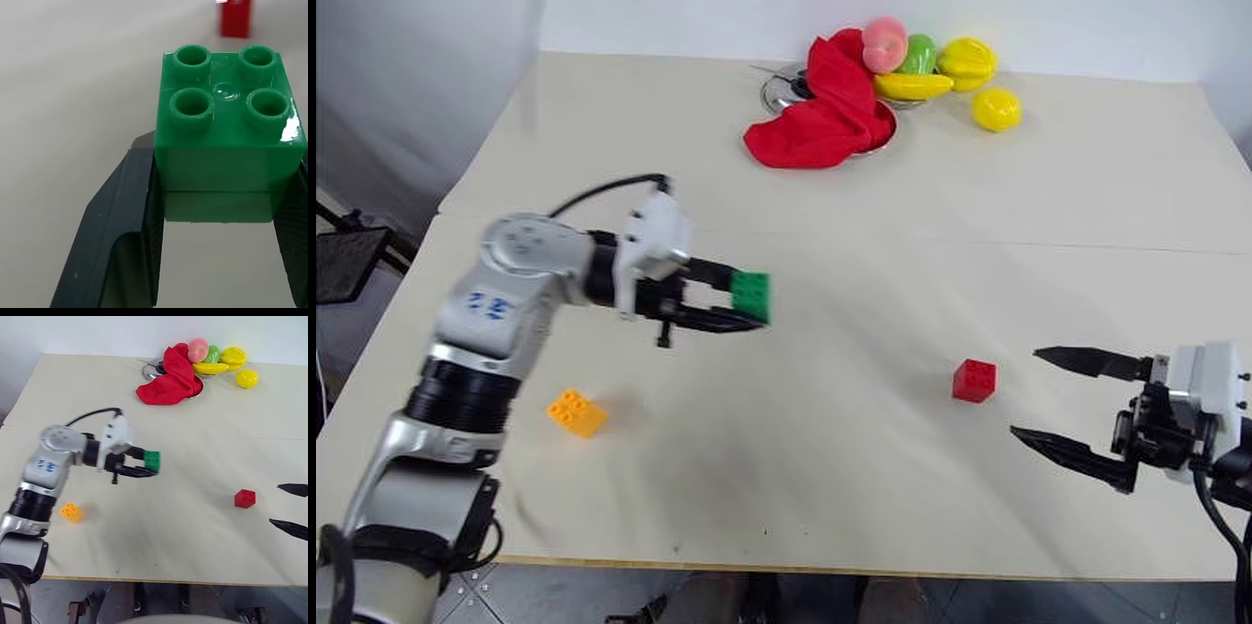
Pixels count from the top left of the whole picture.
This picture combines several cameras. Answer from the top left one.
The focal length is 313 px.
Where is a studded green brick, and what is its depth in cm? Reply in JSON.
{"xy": [227, 118], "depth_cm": 7.3}
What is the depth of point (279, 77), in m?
0.082
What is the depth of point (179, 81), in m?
0.082
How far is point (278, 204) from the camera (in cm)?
8.4
